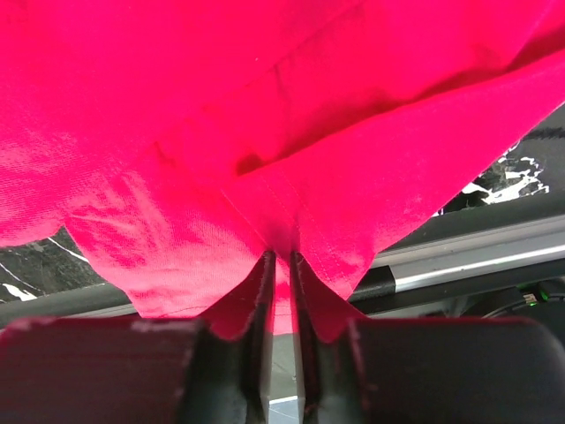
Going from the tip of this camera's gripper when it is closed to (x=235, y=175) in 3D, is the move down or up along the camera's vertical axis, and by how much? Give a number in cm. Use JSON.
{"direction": "up", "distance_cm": 3.4}

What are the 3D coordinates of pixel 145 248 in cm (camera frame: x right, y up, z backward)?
(-5.6, -1.3, -13.8)

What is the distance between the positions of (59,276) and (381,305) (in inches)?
6.24

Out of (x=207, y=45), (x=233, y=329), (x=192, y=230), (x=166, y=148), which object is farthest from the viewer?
(x=192, y=230)

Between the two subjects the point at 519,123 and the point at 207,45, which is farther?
the point at 519,123

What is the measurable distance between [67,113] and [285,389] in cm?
22.5

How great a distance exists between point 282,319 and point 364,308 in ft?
0.145

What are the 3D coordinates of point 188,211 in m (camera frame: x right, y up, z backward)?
(-0.036, 0.002, -0.128)

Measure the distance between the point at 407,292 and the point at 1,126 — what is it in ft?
0.613

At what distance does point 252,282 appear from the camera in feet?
0.352

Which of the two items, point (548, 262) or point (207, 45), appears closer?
point (207, 45)

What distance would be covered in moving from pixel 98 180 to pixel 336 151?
8.0cm

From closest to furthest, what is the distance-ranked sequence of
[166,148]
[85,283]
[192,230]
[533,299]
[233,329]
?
[233,329], [166,148], [192,230], [85,283], [533,299]

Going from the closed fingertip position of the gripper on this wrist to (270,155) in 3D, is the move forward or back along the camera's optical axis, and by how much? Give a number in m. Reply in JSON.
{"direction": "back", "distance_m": 0.029}

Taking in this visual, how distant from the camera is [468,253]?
0.185 meters

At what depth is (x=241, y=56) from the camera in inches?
3.62

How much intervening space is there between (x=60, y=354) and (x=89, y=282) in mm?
142

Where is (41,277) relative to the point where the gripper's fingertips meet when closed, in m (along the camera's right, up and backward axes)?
(-0.106, -0.008, -0.001)

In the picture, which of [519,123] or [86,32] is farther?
[519,123]

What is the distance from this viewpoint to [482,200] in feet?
0.487

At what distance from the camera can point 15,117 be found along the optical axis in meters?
0.096

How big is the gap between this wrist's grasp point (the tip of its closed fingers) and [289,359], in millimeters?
102

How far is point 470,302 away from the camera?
18.7 cm

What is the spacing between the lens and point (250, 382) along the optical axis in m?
0.065

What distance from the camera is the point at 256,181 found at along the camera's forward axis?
126 millimetres

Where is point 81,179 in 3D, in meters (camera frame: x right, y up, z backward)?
(-0.066, 0.012, -0.111)

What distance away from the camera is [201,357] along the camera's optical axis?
1.62 inches
